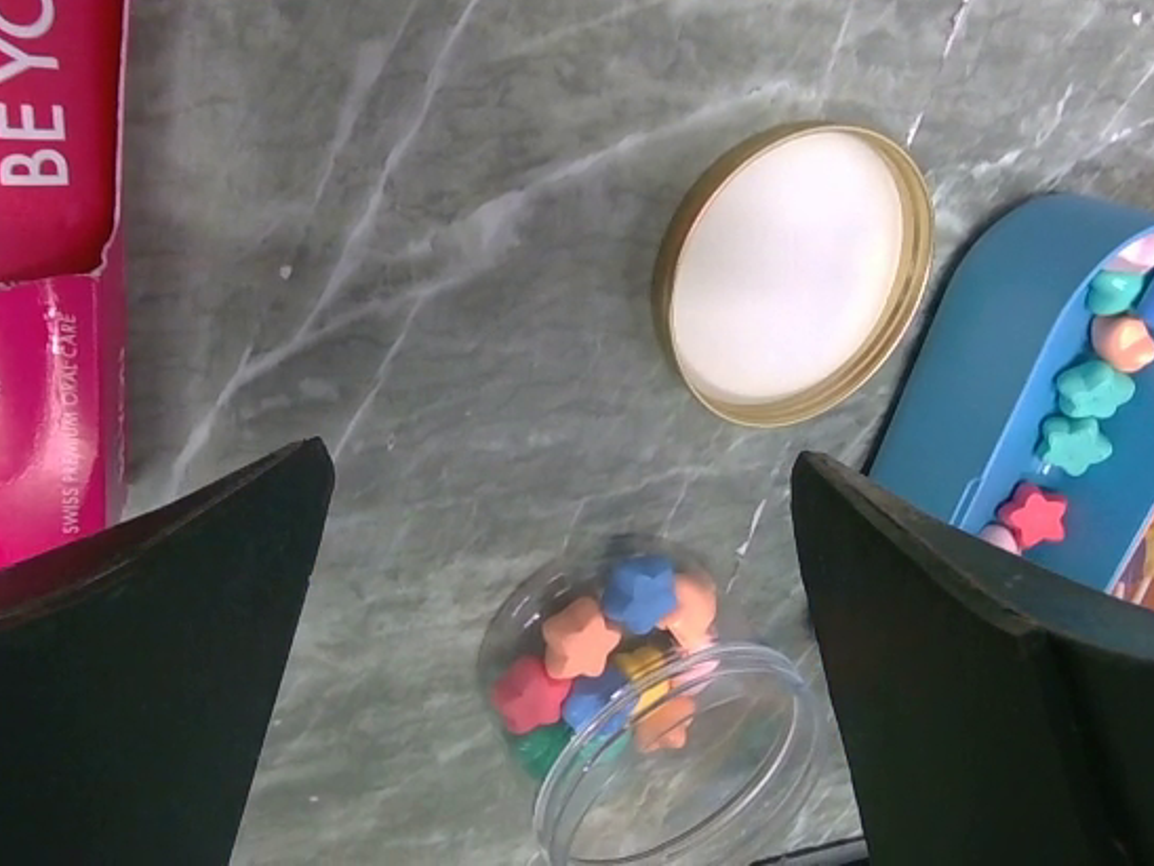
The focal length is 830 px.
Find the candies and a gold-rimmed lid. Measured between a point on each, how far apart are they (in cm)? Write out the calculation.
Candies: at (575, 639), depth ≈ 23.4 cm
Gold-rimmed lid: at (790, 272), depth ≈ 22.9 cm
Difference across the image ≈ 12.0 cm
Depth difference = 23.4 − 22.9 = 0.5 cm
Distance = √(difference across the image² + depth difference²) = √(12.0² + 0.5²) = 12.0 cm
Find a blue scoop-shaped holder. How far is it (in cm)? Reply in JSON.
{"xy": [990, 384], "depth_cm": 23.4}
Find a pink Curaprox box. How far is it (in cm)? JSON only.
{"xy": [13, 213], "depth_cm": 12.8}
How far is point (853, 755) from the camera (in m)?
0.112
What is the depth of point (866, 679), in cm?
10.7
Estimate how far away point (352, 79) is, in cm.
16.5
